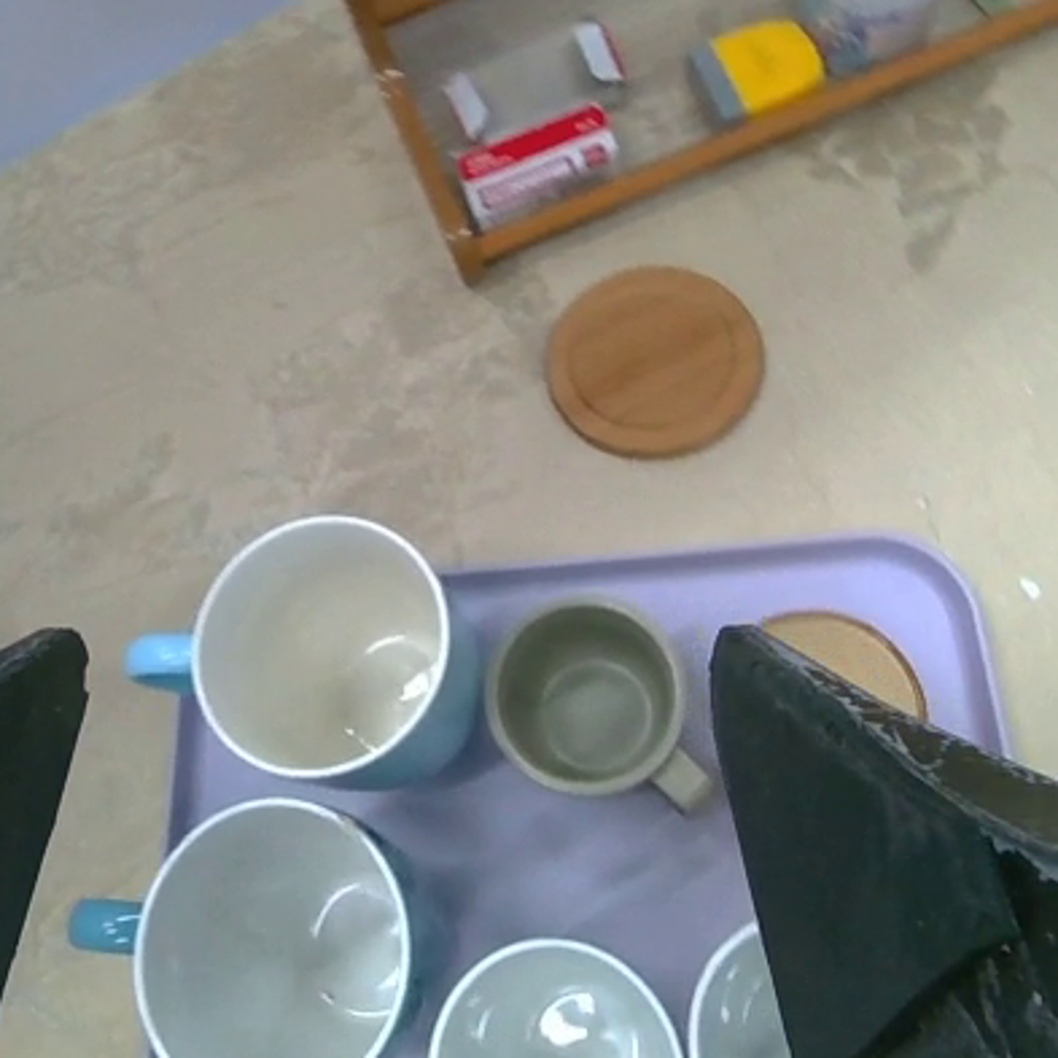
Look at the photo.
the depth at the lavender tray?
That's 370 mm.
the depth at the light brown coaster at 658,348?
That's 445 mm.
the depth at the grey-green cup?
That's 392 mm.
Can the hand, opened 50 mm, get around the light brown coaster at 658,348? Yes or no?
No
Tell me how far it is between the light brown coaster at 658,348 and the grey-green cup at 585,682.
That's roughly 147 mm.
